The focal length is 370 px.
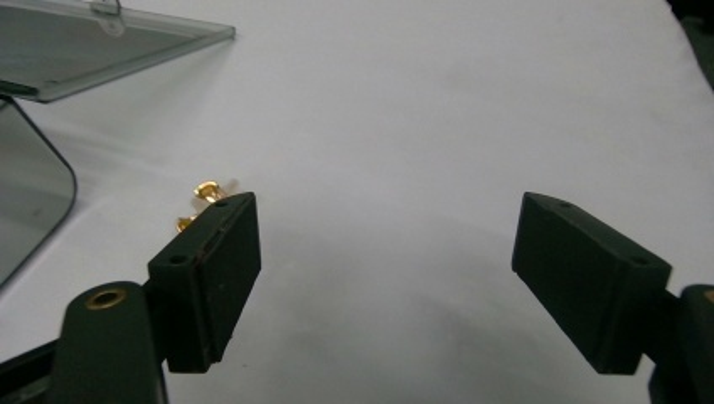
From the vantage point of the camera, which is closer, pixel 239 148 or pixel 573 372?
pixel 573 372

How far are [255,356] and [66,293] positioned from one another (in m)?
0.07

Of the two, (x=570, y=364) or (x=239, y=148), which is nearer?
(x=570, y=364)

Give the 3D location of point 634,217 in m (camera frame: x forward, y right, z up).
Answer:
(0.141, 0.108, -0.006)

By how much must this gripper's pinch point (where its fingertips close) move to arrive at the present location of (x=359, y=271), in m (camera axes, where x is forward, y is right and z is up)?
(0.012, -0.008, -0.017)

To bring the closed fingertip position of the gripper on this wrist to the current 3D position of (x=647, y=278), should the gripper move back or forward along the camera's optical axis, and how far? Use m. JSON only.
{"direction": "back", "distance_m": 0.052}

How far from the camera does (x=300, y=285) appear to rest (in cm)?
12.1

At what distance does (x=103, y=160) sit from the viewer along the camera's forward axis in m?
0.15

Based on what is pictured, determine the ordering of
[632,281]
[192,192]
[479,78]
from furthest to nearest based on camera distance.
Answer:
1. [479,78]
2. [192,192]
3. [632,281]

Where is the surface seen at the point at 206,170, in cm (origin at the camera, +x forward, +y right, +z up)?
(15.0, -6.2, 1.3)

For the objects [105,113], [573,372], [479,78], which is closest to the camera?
[573,372]

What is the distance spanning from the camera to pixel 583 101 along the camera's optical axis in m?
0.18

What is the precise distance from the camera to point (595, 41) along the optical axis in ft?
0.71

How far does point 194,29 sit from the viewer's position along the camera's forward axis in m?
0.21

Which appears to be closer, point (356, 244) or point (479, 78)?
point (356, 244)

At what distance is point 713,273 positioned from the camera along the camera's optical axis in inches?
5.04

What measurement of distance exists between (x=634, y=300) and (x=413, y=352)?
63 mm

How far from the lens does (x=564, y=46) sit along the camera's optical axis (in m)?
0.21

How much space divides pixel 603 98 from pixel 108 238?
9.08 inches

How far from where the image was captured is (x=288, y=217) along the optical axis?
5.40 inches

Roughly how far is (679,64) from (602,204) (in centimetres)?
12.9

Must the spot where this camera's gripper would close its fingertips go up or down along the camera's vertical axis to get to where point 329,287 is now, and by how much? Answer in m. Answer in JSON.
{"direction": "down", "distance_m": 0.022}

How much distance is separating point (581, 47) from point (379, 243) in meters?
0.18

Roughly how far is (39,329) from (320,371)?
0.09 metres

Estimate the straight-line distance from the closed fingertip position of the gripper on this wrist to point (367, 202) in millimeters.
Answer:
31

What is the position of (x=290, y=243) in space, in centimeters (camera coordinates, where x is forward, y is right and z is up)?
(13.1, -2.3, -1.5)

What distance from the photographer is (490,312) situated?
118mm
